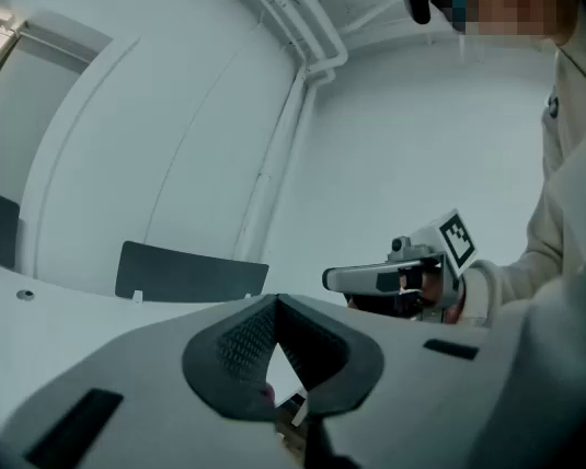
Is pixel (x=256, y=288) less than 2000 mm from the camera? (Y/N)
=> Y
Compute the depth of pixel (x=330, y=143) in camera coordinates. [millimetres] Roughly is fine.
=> 1259 mm
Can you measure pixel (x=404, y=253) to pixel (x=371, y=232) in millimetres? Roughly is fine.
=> 884 mm
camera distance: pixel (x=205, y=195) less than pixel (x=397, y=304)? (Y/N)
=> N
